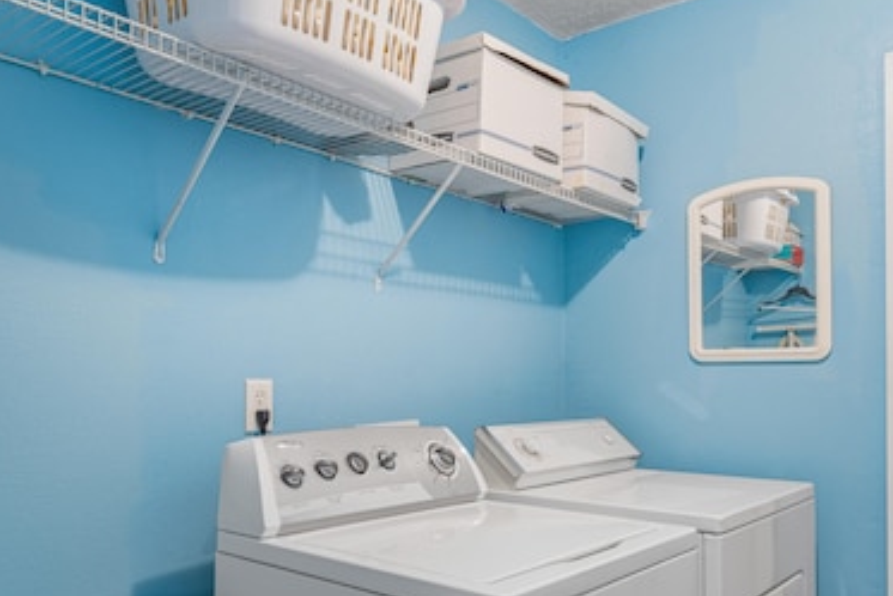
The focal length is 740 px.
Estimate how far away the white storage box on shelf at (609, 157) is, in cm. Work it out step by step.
Edge pixels: (604, 98), (604, 205)
Actual size ≈ 33.3 cm
Apparent size = 205 - 98 = 107 px
Depth = focal length * actual size / apparent size = 740 * 33.3 / 107 = 230.3 cm
